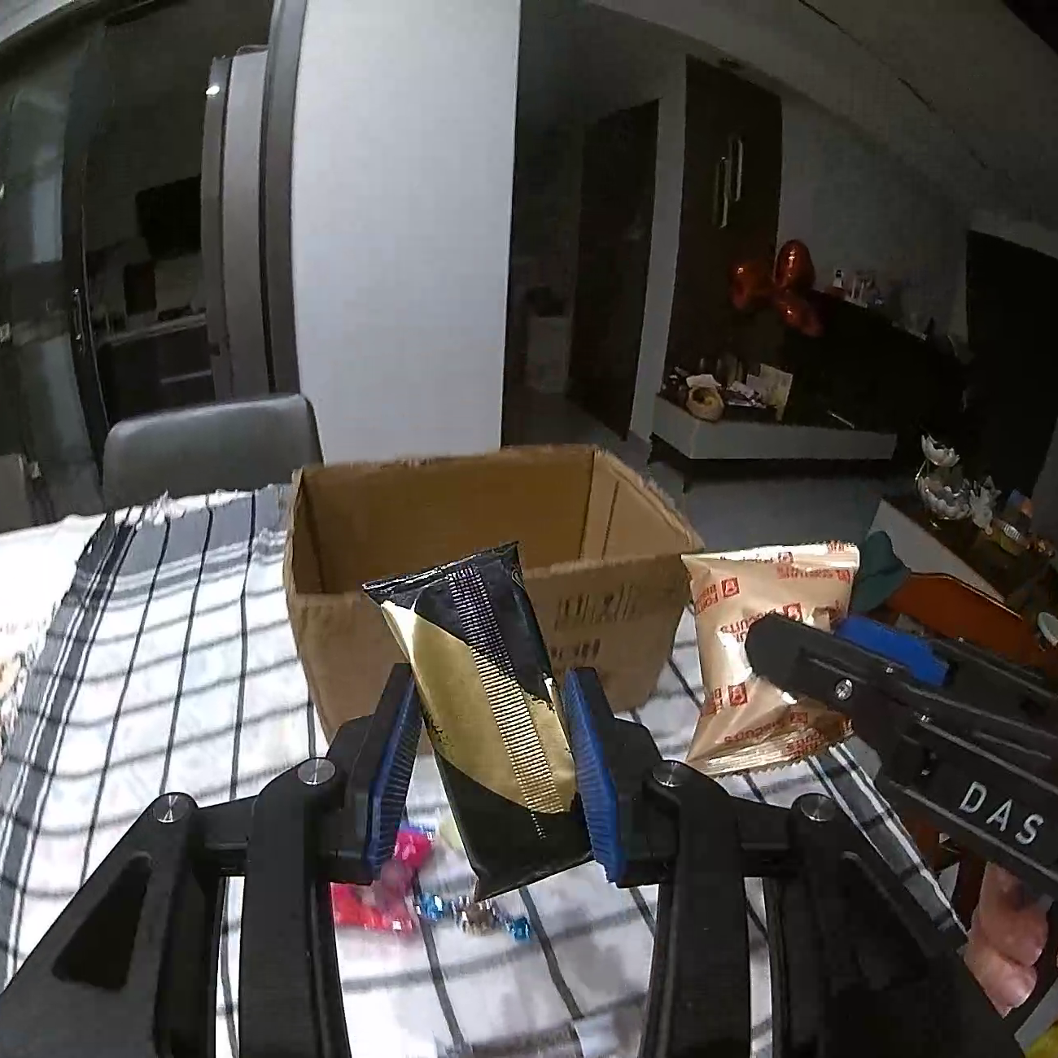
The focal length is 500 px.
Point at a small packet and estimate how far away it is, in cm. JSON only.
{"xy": [465, 626], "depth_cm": 11.6}
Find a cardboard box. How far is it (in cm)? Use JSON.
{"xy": [601, 538], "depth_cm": 39.9}
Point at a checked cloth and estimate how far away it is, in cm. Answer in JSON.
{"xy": [166, 677], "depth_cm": 35.2}
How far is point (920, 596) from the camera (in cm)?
41.5
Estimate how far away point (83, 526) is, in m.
0.544
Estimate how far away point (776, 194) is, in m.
1.841
